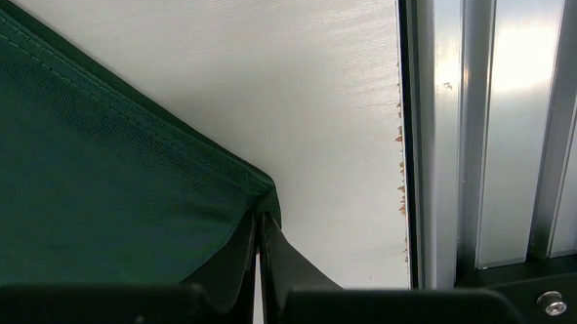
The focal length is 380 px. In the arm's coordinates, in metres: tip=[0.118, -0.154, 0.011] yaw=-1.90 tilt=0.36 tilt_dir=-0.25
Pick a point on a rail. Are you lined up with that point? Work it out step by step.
Rail: pixel (479, 103)
Spot straight below the gripper: (257, 215)
Offset right in the image: about 0.076 m
Offset up in the image: about 0.047 m
Image right, in the arm's axes = (cos(yaw), sin(yaw)) = (cos(-1.90), sin(-1.90)) = (-0.323, -0.946)
Image up, in the arm's axes = (-sin(yaw), cos(yaw)) = (0.946, -0.323)
Move = offset right * image right + offset up * image up = 0.076 * (-0.323, -0.946) + 0.047 * (0.946, -0.323) = (0.020, -0.087) m
Goal = tip + move = (0.118, -0.154) + (0.020, -0.087) = (0.138, -0.241) m
Distance to move = sqrt(0.020^2 + (-0.087)^2) = 0.089 m
Lined up (within 0.02 m)? 0.089 >= 0.02, so no
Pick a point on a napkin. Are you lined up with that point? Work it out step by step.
Napkin: pixel (78, 182)
Spot straight below the gripper: (257, 215)
Offset right in the image: about -0.064 m
Offset up in the image: about 0.019 m
Image right, in the arm's axes = (cos(yaw), sin(yaw)) = (cos(-1.90), sin(-1.90)) = (-0.323, -0.946)
Image up, in the arm's axes = (-sin(yaw), cos(yaw)) = (0.946, -0.323)
Move = offset right * image right + offset up * image up = -0.064 * (-0.323, -0.946) + 0.019 * (0.946, -0.323) = (0.039, 0.054) m
Goal = tip + move = (0.118, -0.154) + (0.039, 0.054) = (0.157, -0.100) m
Distance to move = sqrt(0.039^2 + 0.054^2) = 0.067 m
Lined up (within 0.02 m)? 0.067 >= 0.02, so no
